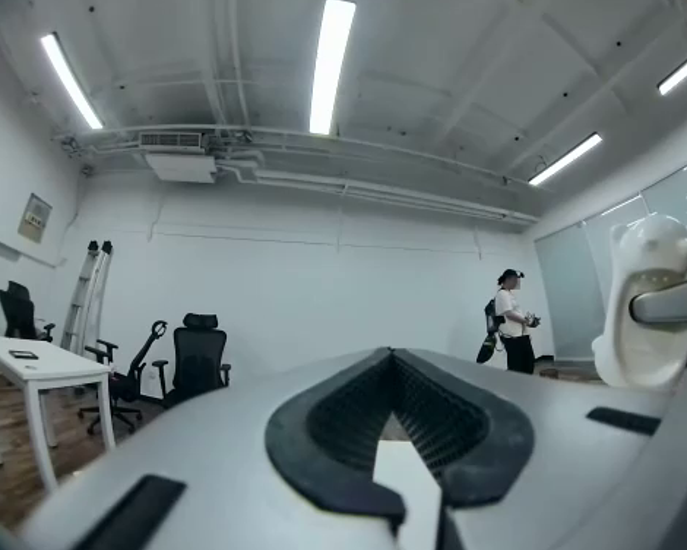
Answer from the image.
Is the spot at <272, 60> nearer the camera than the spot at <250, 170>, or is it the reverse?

The spot at <272, 60>

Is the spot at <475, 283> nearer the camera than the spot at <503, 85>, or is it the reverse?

The spot at <503, 85>

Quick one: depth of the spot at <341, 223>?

3.03 meters

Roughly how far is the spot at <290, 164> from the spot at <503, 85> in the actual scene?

3.01 meters

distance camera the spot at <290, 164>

2.78 meters

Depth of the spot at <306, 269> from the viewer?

2.82 meters

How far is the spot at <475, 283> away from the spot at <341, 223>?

2.34 meters

